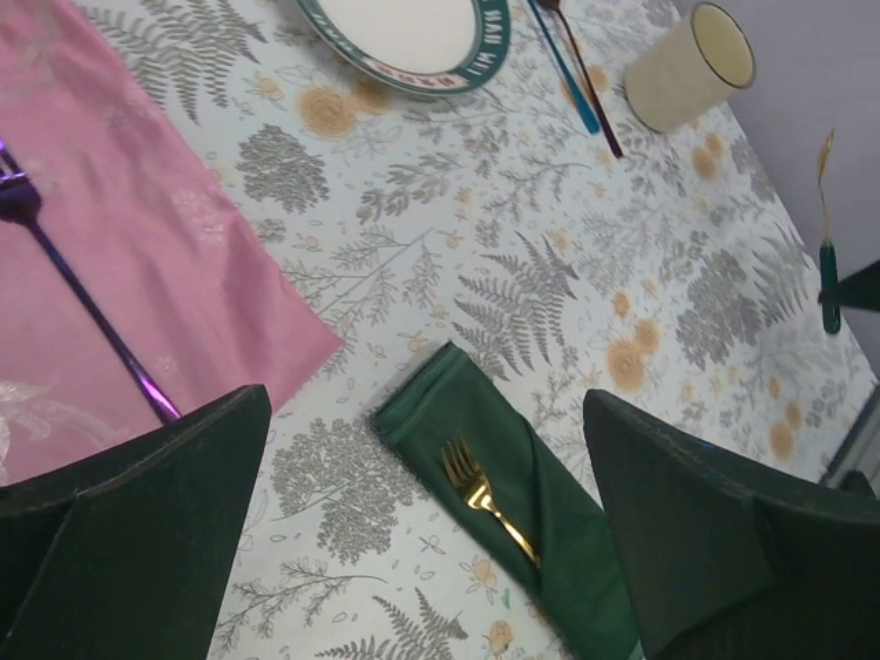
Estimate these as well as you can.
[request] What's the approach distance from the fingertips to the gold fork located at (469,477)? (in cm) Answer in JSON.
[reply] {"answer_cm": 7.1}
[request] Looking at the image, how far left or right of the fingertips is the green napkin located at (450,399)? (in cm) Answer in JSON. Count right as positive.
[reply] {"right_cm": 1.4}
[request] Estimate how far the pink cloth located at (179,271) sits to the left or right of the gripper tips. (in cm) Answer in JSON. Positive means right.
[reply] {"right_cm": -14.0}
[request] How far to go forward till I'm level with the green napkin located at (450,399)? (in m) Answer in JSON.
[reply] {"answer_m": 0.111}
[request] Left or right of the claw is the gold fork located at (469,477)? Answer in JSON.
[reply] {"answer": "right"}
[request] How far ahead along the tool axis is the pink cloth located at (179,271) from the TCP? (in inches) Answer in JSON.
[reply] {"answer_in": 5.4}
